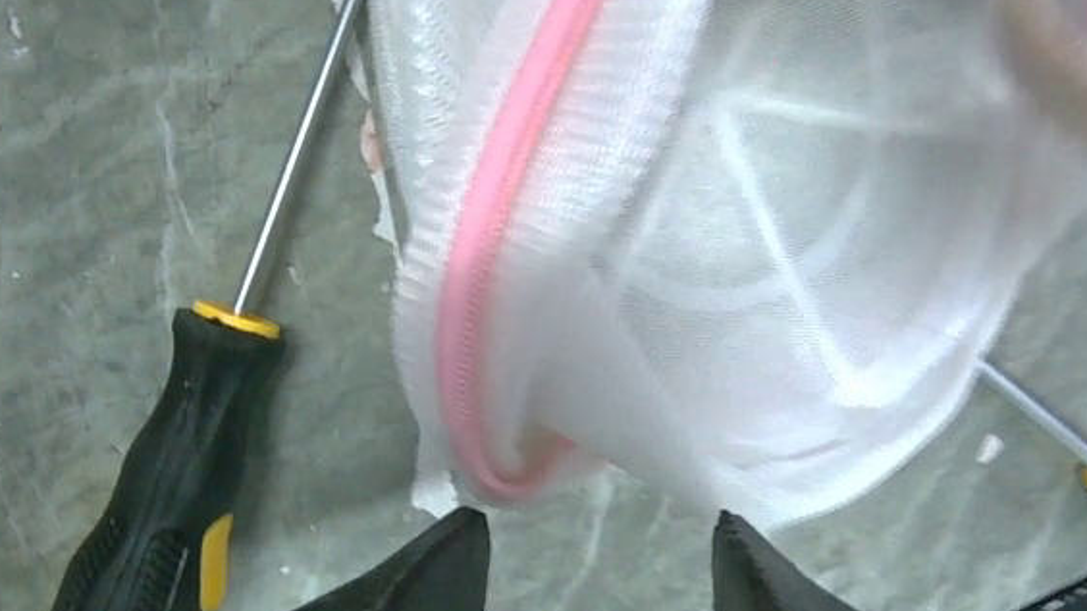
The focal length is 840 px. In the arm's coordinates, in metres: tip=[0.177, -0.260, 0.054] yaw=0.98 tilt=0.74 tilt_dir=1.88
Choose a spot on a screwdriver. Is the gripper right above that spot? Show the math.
Screwdriver: at (143, 586)
Going straight down, the gripper lands at: (508, 451)
Offset right in the image ≈ -0.072 m
Offset up in the image ≈ -0.005 m
Image right, in the arm's axes = (cos(yaw), sin(yaw)) = (cos(0.98), sin(0.98)) = (0.557, 0.830)
Image up, in the arm's axes = (-sin(yaw), cos(yaw)) = (-0.830, 0.557)
Move = offset right × image right + offset up × image up = -0.072 × (0.557, 0.830) + (-0.005) × (-0.830, 0.557) = (-0.036, -0.063) m
New position = tip + move = (0.177, -0.260) + (-0.036, -0.063) = (0.141, -0.323) m
Length of the move = √((-0.036)² + (-0.063)²) = 0.073 m
Lined up (within 0.02 m)? 0.073 ≥ 0.02, so no
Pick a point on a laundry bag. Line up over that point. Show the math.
Laundry bag: at (739, 184)
Going straight down, the gripper lands at: (508, 451)
Offset right in the image ≈ 0.055 m
Offset up in the image ≈ 0.056 m
Image right, in the arm's axes = (cos(yaw), sin(yaw)) = (cos(0.98), sin(0.98)) = (0.557, 0.830)
Image up, in the arm's axes = (-sin(yaw), cos(yaw)) = (-0.830, 0.557)
Move = offset right × image right + offset up × image up = 0.055 × (0.557, 0.830) + 0.056 × (-0.830, 0.557) = (-0.016, 0.077) m
New position = tip + move = (0.177, -0.260) + (-0.016, 0.077) = (0.161, -0.183) m
Length of the move = √((-0.016)² + 0.077²) = 0.079 m
Lined up already (within 0.02 m)? 0.079 ≥ 0.02, so no
